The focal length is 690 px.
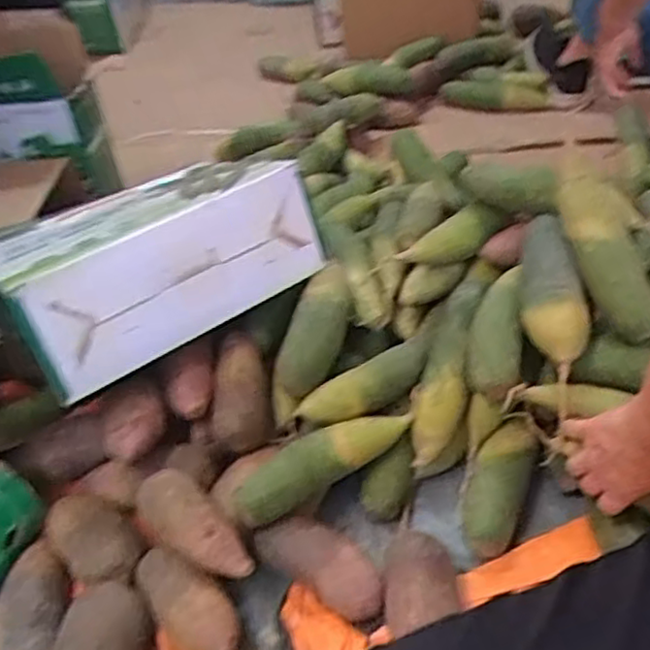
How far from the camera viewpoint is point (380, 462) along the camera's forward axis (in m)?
0.75

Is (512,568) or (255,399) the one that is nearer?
(512,568)

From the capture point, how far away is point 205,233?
74.4 centimetres

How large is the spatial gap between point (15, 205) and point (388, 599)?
2.824ft

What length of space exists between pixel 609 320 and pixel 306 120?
91.5 cm

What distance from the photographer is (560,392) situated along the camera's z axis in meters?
0.70

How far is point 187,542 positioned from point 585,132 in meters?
1.13

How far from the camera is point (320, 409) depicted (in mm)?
775

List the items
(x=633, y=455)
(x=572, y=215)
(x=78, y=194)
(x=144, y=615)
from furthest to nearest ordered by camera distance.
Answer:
(x=78, y=194) → (x=572, y=215) → (x=144, y=615) → (x=633, y=455)

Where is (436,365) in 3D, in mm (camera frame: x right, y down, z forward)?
(125, 45, 774)

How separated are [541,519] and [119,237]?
1.770 ft

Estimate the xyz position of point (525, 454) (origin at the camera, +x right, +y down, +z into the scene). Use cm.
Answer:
(21.7, 14.1, 74.5)

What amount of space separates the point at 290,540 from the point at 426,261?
370mm

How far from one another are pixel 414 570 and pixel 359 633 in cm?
8.7

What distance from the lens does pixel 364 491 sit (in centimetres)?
74.3

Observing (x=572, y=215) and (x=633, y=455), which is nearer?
(x=633, y=455)

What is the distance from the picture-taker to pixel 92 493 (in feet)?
2.56

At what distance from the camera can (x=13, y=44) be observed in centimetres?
138.0

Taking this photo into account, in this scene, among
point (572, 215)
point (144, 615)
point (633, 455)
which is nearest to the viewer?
point (633, 455)

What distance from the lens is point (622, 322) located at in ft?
2.28

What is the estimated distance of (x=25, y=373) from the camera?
937mm

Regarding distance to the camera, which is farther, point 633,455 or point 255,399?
point 255,399

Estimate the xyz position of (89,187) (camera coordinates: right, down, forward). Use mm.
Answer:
(-426, -249, 1243)
